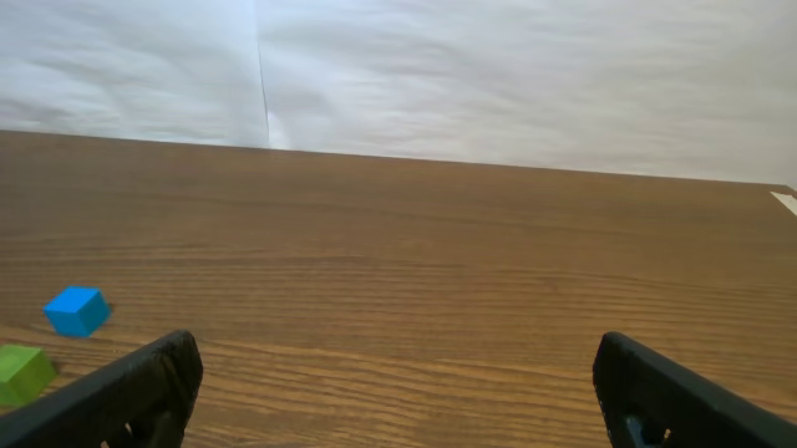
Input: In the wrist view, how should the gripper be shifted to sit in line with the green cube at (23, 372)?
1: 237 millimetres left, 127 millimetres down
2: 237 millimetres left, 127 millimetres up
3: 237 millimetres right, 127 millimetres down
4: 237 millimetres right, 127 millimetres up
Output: 1
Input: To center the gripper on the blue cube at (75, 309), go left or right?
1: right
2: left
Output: 2
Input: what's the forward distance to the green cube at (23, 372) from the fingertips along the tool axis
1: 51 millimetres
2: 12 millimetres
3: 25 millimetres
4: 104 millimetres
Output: 4
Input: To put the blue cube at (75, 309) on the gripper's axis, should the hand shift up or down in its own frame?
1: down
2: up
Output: 1
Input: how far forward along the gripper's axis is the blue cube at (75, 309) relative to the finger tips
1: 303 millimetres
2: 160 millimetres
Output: 2
